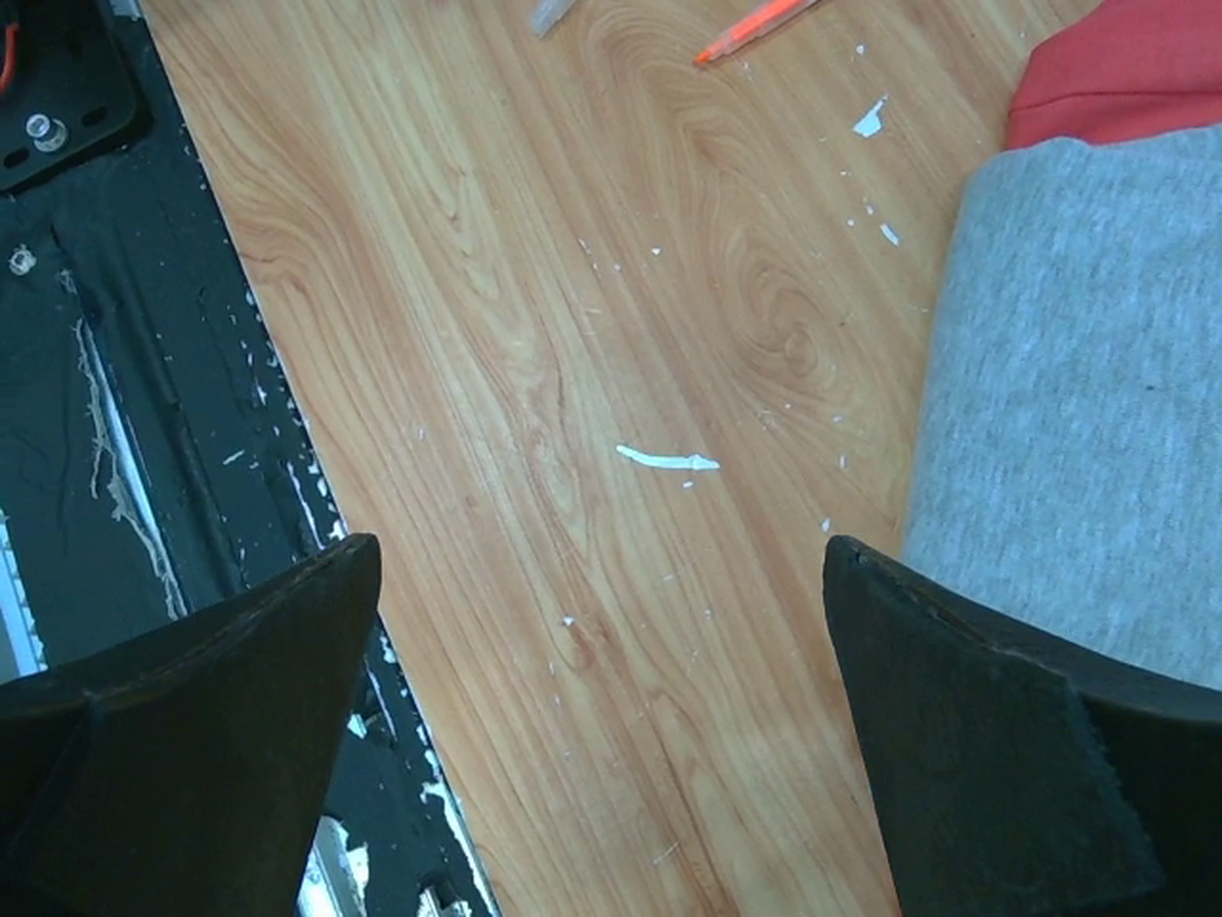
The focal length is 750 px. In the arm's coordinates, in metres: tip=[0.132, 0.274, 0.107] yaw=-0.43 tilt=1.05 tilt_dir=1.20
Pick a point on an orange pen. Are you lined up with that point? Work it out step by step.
Orange pen: at (732, 37)
Going straight down, the gripper lands at: (616, 565)
Gap right in the image ~ 0.043 m
Gap up in the image ~ 0.185 m
Image right, in the arm's axes = (cos(yaw), sin(yaw)) = (cos(-0.43), sin(-0.43)) = (0.909, -0.417)
Image up, in the arm's axes = (-sin(yaw), cos(yaw)) = (0.417, 0.909)
Move = gap right * image right + gap up * image up = 0.043 * (0.909, -0.417) + 0.185 * (0.417, 0.909) = (0.116, 0.150) m
New position = tip + move = (0.132, 0.274) + (0.116, 0.150) = (0.248, 0.424) m
Distance to move = sqrt(0.116**2 + 0.150**2) = 0.190 m
Lined up (within 0.02 m)? 0.190 >= 0.02, so no
